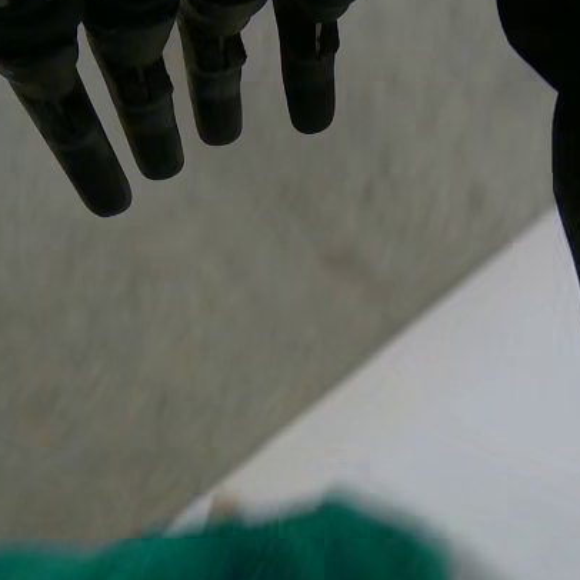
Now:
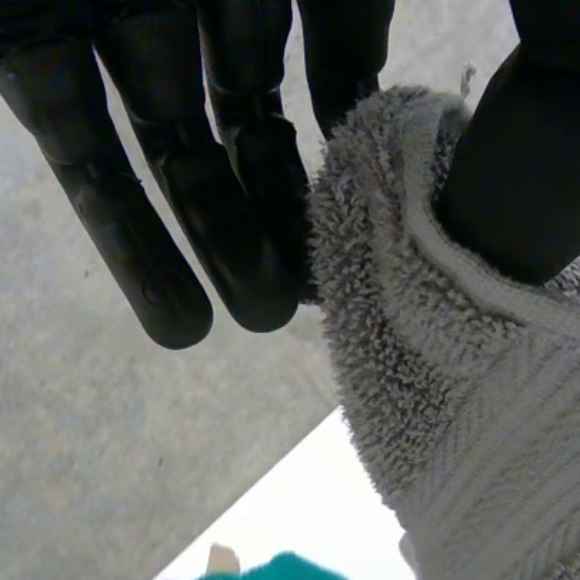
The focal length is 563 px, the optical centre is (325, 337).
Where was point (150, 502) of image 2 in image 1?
[150, 448]
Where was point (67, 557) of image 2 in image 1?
[50, 507]
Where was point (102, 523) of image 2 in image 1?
[91, 469]
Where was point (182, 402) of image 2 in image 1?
[190, 331]
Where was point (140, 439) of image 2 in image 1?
[140, 372]
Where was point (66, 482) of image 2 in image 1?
[50, 417]
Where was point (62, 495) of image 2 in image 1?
[45, 432]
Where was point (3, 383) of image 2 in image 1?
out of view
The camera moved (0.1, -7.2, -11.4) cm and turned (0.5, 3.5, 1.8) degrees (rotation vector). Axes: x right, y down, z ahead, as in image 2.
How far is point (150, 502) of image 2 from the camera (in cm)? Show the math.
Same point in image 1: (150, 448)
Lens distortion: small
Without the rotation = (150, 448) rotated by (-0.5, -3.5, -1.8) degrees = (115, 462)
Shift in y = 462 - 502 = -40 px
Pixels from centre = 462 - 337 = 125 px
Depth = (focal length * move down - pixels from centre * move ahead) / shift = (563 * (-7.2) - 125 * (-11.4)) / (-40) = (-4053.6 - (-1425)) / (-40) = -2628.6 / (-40) = 65.7 cm
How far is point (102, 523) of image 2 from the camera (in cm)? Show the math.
Same point in image 1: (91, 469)
Lens distortion: small
Without the rotation = (91, 469) rotated by (-0.5, -3.5, -1.8) degrees = (54, 486)
Shift in x = 54 - 102 = -48 px
Pixels from centre = 54 - 325 = -271 px
Depth = (focal length * move right - pixels from centre * move ahead) / shift = (563 * 0.1 - (-271) * (-11.4)) / (-48) = (56.3 - 3089.4) / (-48) = -3033.1 / (-48) = 63.2 cm
